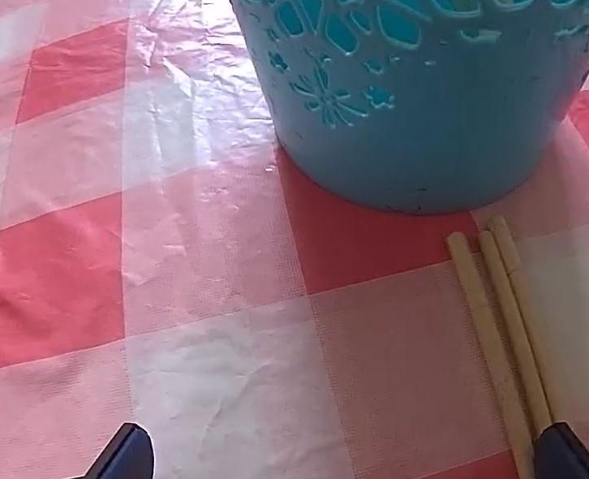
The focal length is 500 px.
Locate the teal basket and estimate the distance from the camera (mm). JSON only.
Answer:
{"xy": [427, 7], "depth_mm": 80}

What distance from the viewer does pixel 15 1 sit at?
261 mm

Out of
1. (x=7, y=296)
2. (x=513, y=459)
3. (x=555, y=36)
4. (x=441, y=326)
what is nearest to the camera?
(x=555, y=36)

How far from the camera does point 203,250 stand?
0.152m

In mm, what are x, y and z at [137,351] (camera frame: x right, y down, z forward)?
(-46, 31, 138)

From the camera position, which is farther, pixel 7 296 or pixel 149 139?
pixel 149 139

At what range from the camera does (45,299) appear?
150 millimetres

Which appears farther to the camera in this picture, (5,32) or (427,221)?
(5,32)

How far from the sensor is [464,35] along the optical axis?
8.5 centimetres

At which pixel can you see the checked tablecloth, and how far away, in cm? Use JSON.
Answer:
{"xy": [216, 348], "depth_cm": 13.5}

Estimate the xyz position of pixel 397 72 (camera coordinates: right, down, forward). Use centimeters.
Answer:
(2.1, -3.5, 9.8)

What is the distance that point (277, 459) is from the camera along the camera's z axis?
0.118 metres

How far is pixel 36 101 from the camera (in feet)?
0.664

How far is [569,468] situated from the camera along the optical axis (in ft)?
0.275

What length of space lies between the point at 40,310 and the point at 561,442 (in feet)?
0.506

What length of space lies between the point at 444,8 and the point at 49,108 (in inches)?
7.10

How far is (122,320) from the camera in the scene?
14.3cm

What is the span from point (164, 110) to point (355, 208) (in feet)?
0.287
